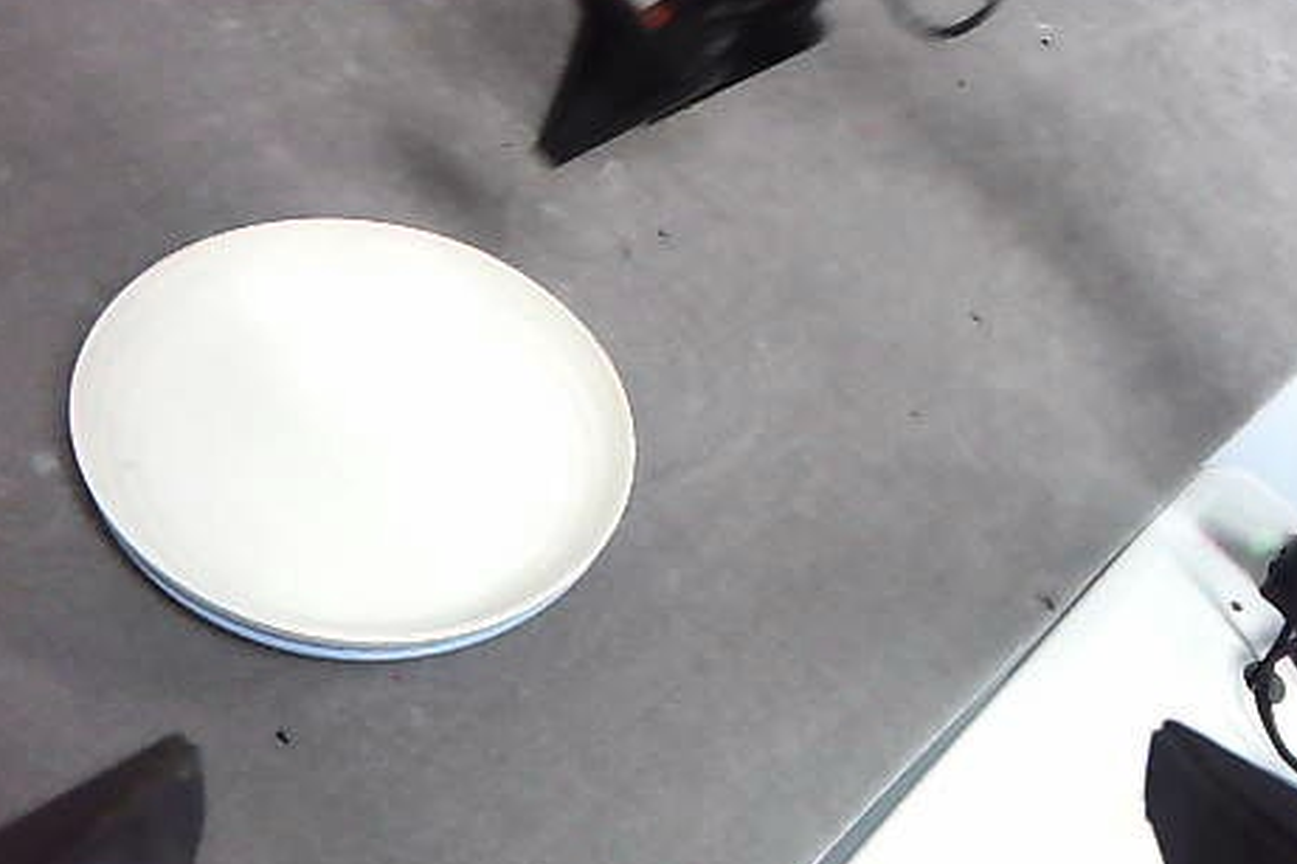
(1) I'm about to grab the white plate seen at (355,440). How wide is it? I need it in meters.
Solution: around 0.207 m
